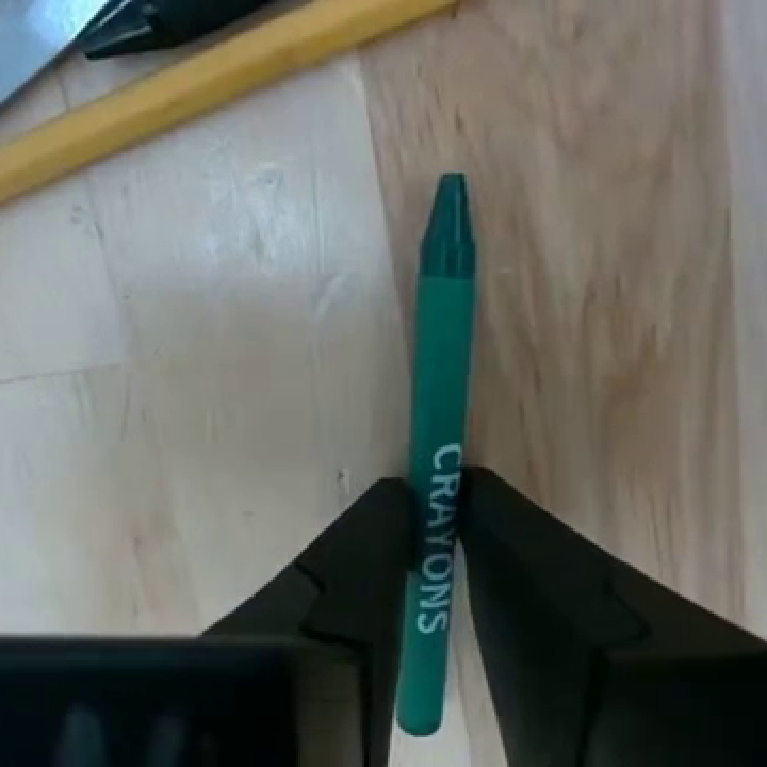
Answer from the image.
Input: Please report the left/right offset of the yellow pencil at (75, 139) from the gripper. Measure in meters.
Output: Looks like 0.045 m left.
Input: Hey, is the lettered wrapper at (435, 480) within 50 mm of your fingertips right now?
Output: Yes.
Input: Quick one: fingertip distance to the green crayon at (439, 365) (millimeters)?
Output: It measures 36 mm.
